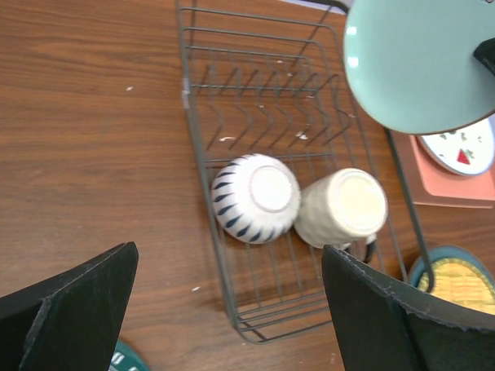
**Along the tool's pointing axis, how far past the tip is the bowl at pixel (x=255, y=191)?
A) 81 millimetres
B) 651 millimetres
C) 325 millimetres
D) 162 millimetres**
D

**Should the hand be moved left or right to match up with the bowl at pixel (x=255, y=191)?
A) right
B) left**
A

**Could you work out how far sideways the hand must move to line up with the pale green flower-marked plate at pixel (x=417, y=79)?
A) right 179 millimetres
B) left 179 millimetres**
A

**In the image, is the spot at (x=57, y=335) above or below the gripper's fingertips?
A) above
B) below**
B

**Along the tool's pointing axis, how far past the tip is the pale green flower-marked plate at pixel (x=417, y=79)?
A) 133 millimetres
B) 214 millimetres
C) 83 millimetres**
B

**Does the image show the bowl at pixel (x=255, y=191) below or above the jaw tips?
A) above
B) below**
A

